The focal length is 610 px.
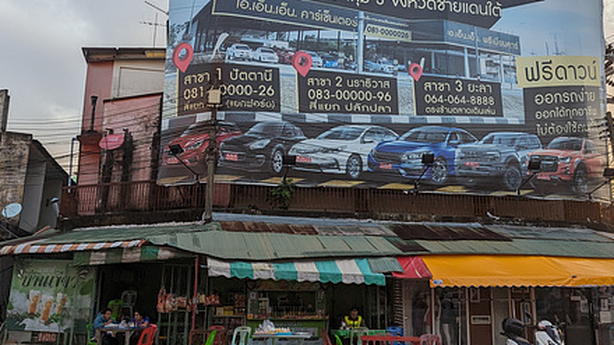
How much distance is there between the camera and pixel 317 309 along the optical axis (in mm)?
15904

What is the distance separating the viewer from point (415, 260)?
47.0 feet

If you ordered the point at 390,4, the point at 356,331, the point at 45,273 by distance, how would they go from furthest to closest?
1. the point at 390,4
2. the point at 45,273
3. the point at 356,331

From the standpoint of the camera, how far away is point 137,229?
15792 millimetres

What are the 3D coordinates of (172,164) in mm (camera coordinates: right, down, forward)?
(-3658, -235, 16813)

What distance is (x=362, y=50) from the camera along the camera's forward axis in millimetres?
18168

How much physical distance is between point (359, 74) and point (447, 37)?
128 inches

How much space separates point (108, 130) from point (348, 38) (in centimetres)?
798

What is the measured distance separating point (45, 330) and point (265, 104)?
8.07 meters

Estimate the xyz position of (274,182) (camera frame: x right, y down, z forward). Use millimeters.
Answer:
(-879, 256, 16599)

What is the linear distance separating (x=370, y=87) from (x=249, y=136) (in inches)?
155

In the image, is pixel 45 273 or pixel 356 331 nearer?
pixel 356 331

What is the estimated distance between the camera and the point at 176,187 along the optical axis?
1689 cm

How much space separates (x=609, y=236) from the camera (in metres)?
18.0

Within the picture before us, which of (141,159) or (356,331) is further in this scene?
(141,159)

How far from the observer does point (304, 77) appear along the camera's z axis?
694 inches

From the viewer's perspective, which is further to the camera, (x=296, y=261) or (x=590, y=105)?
(x=590, y=105)

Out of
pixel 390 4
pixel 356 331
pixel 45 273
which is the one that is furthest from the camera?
pixel 390 4

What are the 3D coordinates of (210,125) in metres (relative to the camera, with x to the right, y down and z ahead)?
(-2.53, -1.24, 16.07)

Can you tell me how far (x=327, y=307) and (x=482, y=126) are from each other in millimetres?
7182

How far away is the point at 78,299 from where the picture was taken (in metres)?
15.7

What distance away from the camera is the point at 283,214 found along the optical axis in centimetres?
1662

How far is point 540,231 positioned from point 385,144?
16.9 ft
